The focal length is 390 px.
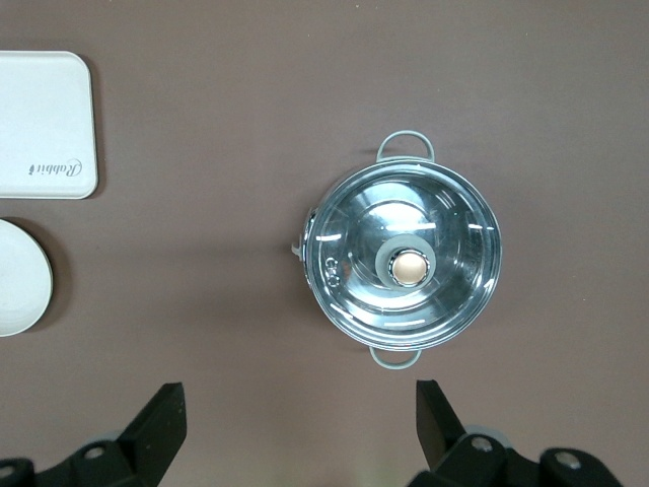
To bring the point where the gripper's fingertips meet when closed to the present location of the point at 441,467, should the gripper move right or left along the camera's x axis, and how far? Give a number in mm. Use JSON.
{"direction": "right", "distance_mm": 38}

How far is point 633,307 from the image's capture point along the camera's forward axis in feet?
2.008

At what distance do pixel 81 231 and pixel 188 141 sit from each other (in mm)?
233

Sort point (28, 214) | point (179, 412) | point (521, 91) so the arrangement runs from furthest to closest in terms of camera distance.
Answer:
point (28, 214)
point (521, 91)
point (179, 412)

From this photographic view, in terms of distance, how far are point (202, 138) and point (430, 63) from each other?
361 millimetres

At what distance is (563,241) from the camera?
603mm

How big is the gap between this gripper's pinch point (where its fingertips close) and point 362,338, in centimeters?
35.2

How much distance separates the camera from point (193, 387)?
2.181 feet

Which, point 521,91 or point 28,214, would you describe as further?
point 28,214

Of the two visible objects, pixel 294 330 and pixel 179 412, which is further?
pixel 294 330

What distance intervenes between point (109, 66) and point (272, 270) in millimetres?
400

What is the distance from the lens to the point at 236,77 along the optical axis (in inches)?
23.17

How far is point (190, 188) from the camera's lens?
24.26 inches

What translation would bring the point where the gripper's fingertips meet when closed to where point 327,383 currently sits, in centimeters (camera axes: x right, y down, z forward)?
(1.1, 17.0, 49.0)

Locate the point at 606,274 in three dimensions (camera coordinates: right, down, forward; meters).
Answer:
(0.437, 0.046, 0.607)

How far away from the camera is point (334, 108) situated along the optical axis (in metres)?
0.589

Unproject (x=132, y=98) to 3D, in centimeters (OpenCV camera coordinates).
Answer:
(-30.0, -22.5, 59.9)

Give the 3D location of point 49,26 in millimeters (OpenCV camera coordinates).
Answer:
(-420, -330, 589)

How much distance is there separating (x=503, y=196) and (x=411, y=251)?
9.84 inches

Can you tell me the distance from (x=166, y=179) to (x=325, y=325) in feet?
1.124

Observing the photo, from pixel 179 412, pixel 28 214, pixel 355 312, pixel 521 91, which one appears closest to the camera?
pixel 179 412

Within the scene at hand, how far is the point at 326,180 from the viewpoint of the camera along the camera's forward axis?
23.84 inches

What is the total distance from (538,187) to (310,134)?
35.6cm

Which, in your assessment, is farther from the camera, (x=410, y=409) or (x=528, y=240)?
(x=410, y=409)

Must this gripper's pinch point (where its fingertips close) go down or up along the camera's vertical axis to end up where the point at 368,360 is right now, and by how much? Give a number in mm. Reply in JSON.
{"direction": "down", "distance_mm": 130}

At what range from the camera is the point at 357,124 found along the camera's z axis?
1.940 feet

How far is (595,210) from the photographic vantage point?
594 millimetres
